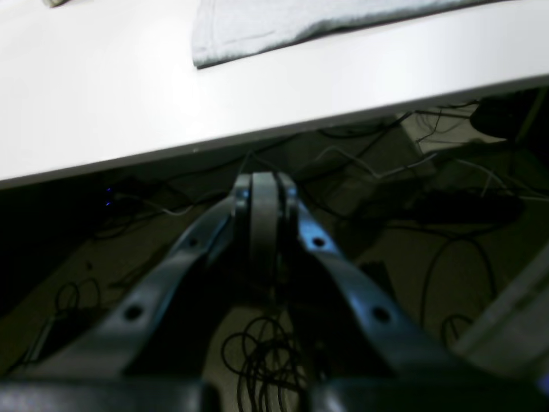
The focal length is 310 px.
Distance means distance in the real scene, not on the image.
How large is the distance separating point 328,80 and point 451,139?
0.805m

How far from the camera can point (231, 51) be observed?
24.4cm

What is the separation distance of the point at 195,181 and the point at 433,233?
674mm

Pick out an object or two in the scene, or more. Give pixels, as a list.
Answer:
- T-shirt (259,28)

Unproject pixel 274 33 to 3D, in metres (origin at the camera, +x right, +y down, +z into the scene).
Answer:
(0.000, -0.136, 0.246)

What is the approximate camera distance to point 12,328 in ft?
2.579

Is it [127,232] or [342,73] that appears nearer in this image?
[342,73]

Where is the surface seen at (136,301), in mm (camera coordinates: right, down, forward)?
(-30, 21, 66)

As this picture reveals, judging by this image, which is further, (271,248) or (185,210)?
(185,210)

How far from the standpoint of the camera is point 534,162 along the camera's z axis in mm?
766

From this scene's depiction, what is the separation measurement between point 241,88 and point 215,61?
0.050m

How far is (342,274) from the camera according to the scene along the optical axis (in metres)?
0.075

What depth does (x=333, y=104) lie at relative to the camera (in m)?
0.190

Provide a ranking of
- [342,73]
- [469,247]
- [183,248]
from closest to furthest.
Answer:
1. [183,248]
2. [342,73]
3. [469,247]

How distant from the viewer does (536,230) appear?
0.680 m

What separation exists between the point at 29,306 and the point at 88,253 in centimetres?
19.7

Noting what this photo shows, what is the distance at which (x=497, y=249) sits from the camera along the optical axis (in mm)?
678

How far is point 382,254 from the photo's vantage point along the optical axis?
2.370 ft
